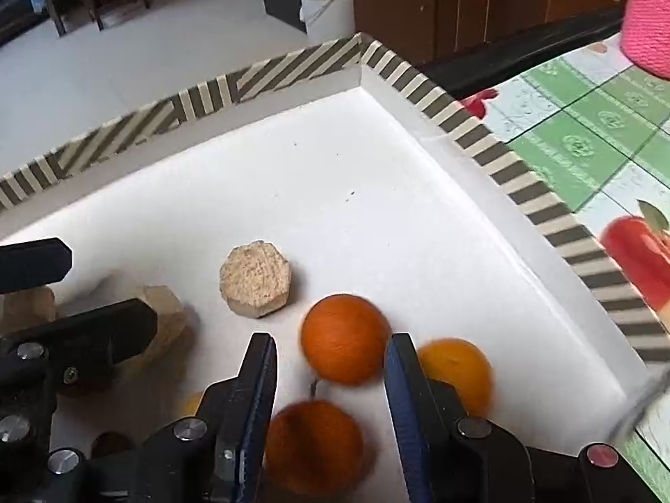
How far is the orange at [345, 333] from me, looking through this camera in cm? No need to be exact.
13 cm
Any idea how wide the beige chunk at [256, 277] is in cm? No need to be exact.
3 cm
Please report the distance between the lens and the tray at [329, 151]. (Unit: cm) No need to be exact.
22 cm
